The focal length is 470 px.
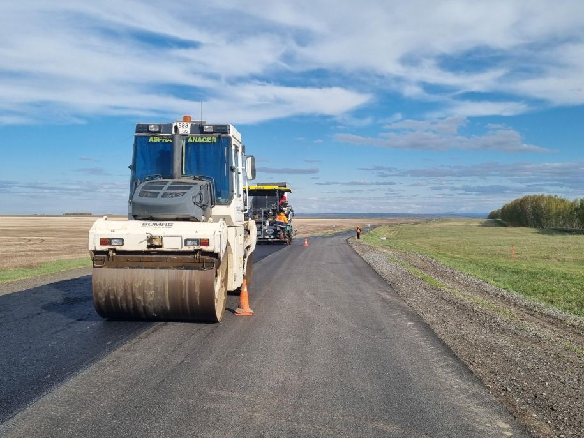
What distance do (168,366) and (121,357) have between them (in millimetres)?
725

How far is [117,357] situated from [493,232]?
67.4 metres

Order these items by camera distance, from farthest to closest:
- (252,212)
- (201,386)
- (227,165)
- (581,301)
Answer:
(252,212) > (581,301) > (227,165) > (201,386)

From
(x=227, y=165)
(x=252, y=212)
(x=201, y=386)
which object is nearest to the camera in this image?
(x=201, y=386)

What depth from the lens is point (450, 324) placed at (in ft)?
29.0

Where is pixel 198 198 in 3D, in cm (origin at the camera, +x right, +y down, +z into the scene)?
(-165, -35, 830)

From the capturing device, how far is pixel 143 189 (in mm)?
8257

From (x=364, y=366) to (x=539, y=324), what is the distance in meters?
5.73

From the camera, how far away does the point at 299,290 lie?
1212cm

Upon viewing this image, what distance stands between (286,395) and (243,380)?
0.64 meters

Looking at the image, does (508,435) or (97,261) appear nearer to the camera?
(508,435)

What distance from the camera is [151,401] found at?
183 inches

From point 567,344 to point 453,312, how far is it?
8.26 ft

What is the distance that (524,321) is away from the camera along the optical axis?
9.90 meters

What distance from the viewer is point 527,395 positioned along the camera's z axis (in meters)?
5.19

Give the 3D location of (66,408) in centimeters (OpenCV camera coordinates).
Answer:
(-214, 179, 442)

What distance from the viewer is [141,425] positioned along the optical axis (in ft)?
13.5

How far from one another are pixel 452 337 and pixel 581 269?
740 inches

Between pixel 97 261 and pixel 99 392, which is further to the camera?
pixel 97 261

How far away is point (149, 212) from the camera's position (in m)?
7.96

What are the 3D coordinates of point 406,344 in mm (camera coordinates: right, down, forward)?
(1715, 1879, 7166)

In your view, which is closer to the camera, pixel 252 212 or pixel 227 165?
pixel 227 165

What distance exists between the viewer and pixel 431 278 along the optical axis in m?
16.7
